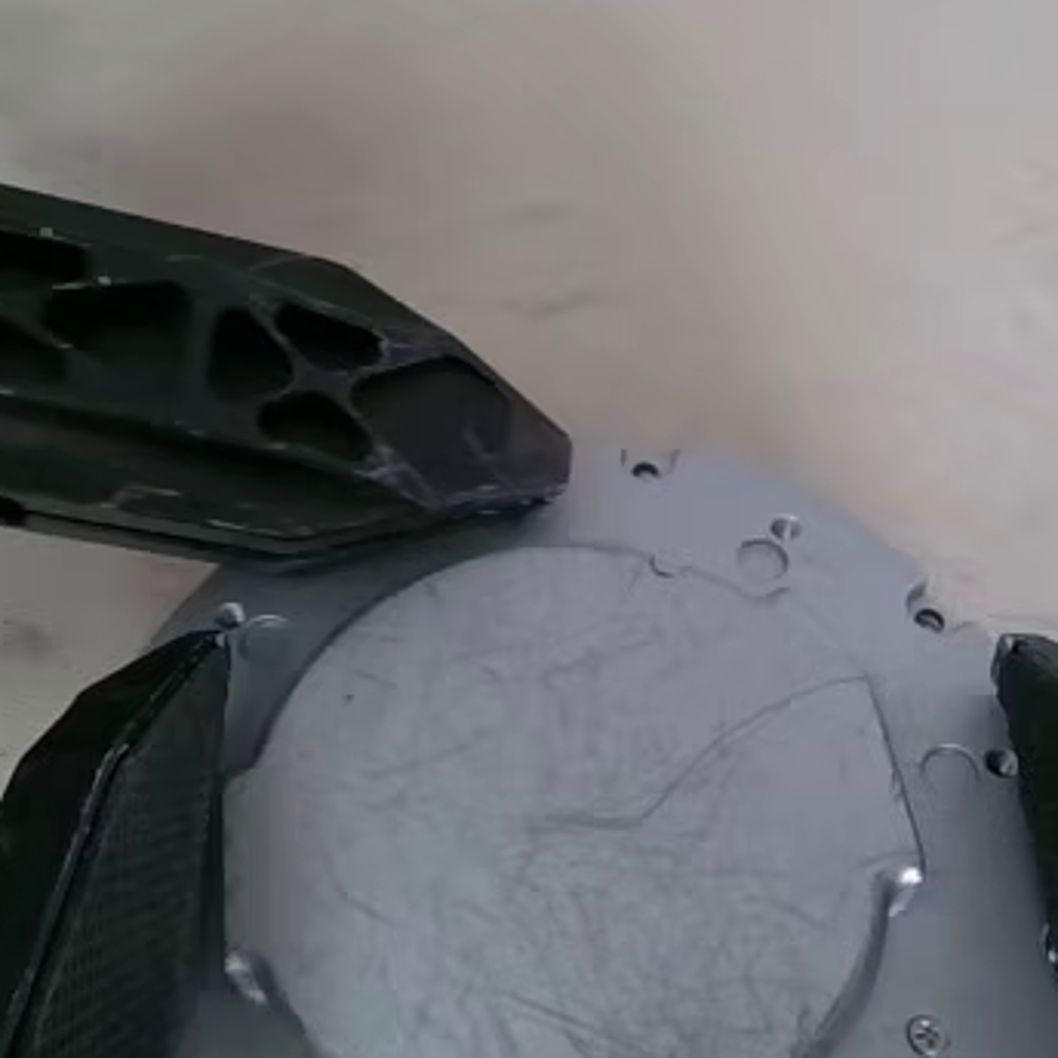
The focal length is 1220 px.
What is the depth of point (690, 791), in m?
0.10
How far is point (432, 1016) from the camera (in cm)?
8.6
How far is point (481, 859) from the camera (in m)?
0.09
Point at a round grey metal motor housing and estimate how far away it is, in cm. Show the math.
Pixel: (635, 905)
Endpoints: (226, 844), (1025, 844)
Span in the image = 1025 − 226 = 799 px
Physical span ≈ 6.3 cm
Distance from the camera = focal length × physical span / span in the image = 1220 × 6.3 / 799 = 9.6 cm
